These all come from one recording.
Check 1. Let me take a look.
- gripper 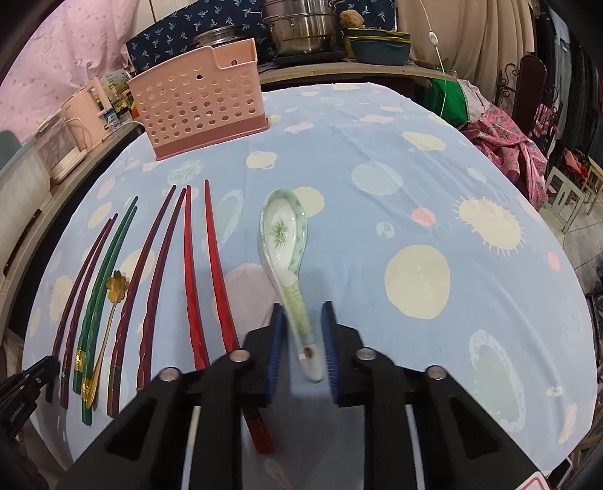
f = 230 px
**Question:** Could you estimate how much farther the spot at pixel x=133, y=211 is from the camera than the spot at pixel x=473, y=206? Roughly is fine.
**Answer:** 6 centimetres

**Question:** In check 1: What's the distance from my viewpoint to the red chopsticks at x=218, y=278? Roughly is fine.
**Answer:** 15 centimetres

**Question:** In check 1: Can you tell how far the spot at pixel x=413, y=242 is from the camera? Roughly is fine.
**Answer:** 15 centimetres

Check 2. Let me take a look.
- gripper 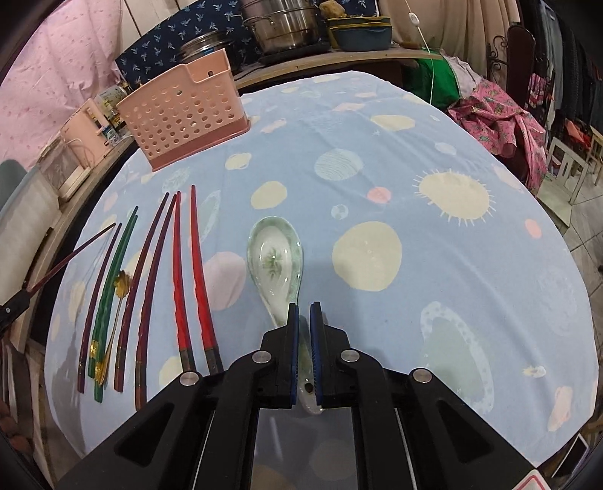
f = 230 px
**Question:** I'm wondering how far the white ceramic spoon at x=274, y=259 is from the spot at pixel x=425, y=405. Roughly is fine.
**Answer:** 12 centimetres

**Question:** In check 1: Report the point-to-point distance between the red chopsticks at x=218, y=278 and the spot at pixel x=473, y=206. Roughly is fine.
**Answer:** 21 centimetres

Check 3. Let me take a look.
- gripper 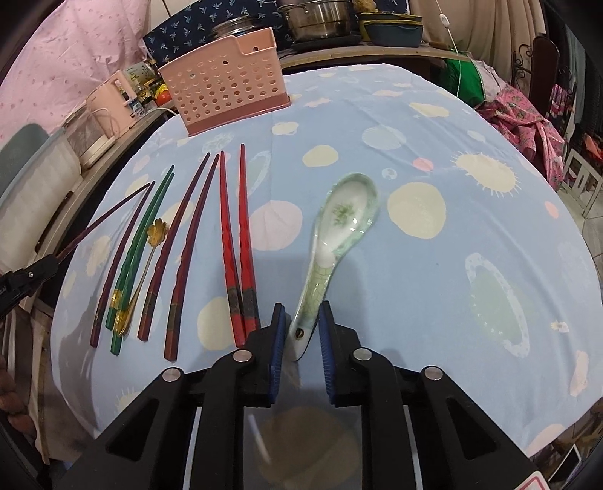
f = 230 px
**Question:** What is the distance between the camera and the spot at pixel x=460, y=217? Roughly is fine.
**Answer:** 14 centimetres

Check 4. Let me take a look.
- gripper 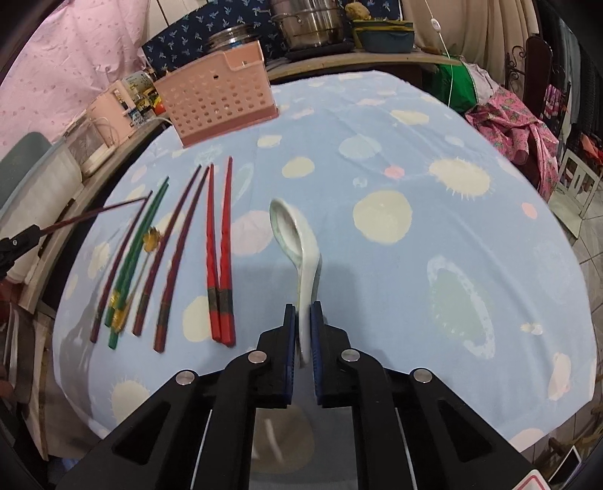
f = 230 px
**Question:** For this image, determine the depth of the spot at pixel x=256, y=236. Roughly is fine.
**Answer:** 18 centimetres

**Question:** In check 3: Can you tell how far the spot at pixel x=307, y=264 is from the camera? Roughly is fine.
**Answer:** 15 centimetres

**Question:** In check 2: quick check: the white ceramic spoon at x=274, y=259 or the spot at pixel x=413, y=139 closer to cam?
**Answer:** the white ceramic spoon at x=274, y=259

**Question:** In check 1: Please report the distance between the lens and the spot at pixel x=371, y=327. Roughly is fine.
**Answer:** 12 centimetres

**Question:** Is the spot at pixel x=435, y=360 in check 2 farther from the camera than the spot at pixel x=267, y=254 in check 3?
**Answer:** no

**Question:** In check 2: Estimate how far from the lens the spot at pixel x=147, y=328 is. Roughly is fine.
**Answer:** 15 centimetres

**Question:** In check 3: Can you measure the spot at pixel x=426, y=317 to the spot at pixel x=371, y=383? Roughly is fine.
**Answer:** 7 centimetres

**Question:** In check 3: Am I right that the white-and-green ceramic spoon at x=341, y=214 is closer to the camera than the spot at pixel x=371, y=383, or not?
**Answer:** no

